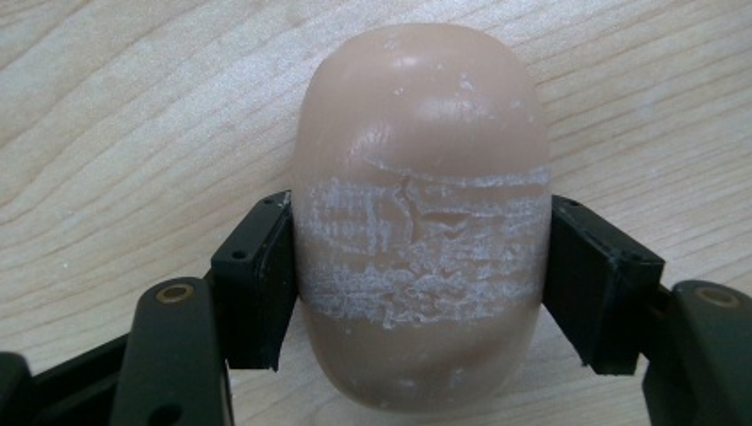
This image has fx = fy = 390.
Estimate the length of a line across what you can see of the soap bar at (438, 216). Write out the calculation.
Physical size ≈ 4.8 cm
Opposite edges: (295, 224), (548, 210)
Apparent size = √((548 − 295)² + (224 − 210)²) = 253 px
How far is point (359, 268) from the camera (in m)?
0.070
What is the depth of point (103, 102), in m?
0.099
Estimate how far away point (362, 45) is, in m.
0.071
